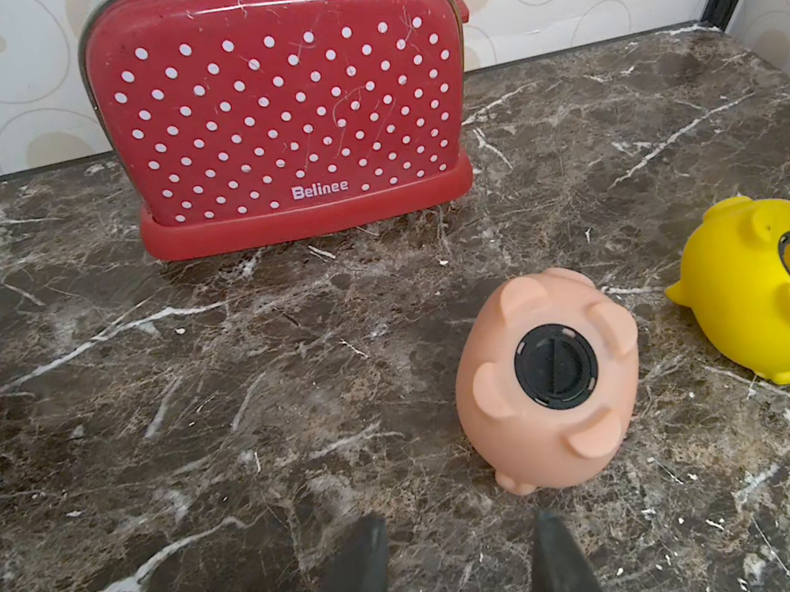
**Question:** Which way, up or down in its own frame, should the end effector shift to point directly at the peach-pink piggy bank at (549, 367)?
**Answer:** down

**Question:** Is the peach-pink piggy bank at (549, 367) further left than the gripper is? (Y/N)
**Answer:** N.

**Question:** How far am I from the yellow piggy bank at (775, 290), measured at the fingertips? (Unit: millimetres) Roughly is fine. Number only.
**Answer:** 292

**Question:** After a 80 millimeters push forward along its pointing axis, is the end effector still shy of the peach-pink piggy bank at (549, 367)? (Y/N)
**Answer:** Y.

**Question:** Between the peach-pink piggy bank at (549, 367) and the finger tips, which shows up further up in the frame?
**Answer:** The peach-pink piggy bank at (549, 367).

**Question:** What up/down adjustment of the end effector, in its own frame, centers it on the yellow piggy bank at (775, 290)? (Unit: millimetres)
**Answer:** down 64

